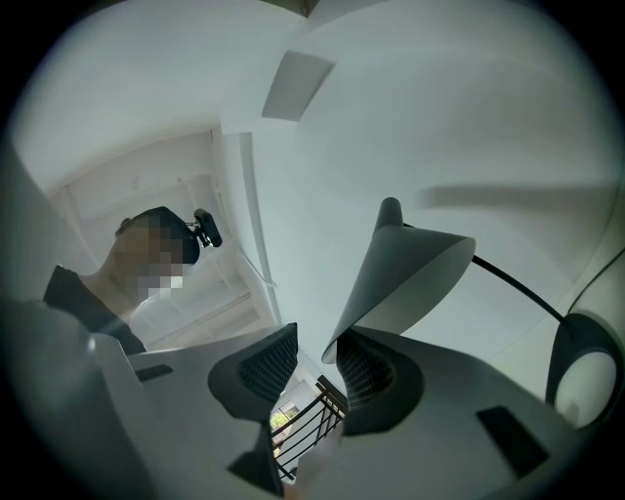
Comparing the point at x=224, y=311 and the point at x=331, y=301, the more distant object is the point at x=224, y=311.
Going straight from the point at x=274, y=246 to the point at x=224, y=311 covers 2.6 m.
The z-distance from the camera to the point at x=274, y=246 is 0.9 m.
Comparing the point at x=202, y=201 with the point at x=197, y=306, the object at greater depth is the point at x=197, y=306.
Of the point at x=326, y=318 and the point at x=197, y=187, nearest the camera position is the point at x=326, y=318.
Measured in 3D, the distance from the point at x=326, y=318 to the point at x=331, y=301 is 0.2 m.
